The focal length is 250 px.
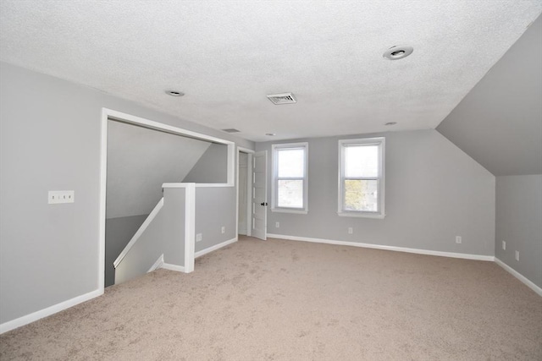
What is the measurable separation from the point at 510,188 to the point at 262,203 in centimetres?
427

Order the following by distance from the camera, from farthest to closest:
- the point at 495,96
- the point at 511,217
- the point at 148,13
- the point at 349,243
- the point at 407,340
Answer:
the point at 349,243 → the point at 511,217 → the point at 495,96 → the point at 407,340 → the point at 148,13

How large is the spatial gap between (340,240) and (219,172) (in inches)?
120

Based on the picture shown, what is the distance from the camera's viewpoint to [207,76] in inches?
98.7

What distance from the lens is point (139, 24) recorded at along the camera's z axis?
168 cm

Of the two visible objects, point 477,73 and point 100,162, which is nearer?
point 477,73

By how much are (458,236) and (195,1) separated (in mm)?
5309

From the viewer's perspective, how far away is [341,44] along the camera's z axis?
6.19 feet

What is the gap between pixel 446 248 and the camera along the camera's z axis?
15.1ft

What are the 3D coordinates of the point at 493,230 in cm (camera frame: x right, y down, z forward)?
(383, 86, 434)

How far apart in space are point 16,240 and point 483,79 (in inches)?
182

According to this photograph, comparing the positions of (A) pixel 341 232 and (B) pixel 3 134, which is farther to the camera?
(A) pixel 341 232

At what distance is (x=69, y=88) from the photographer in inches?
105

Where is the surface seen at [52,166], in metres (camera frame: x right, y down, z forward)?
(-2.19, -0.14, 2.53)

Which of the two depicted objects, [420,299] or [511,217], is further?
[511,217]

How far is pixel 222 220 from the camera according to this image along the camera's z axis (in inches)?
201

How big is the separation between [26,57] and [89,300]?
247cm

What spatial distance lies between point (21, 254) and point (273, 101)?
9.85 ft

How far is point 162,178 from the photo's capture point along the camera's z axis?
18.2 ft

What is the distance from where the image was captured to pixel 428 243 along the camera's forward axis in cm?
472

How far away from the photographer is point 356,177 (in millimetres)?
5301

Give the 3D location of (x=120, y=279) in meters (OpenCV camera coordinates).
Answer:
(-3.29, 2.17, 5.51)

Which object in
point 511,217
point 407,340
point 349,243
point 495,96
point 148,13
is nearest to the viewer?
point 148,13
